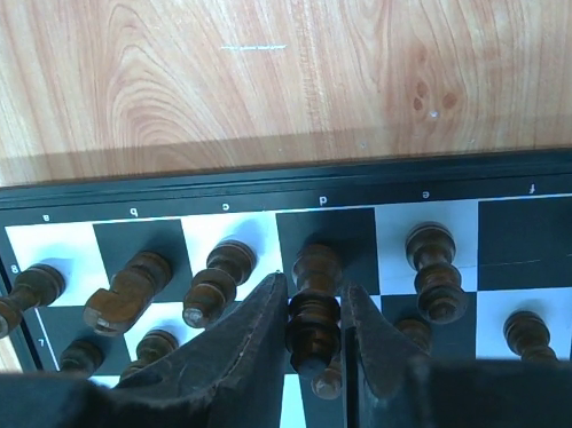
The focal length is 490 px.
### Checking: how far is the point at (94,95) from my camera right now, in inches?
That's 8in.

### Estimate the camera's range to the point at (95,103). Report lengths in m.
Around 0.20m.

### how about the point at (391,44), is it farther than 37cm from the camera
no

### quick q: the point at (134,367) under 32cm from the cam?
yes

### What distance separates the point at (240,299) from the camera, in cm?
Looks like 19cm.

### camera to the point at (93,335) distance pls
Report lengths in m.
0.21m or so.

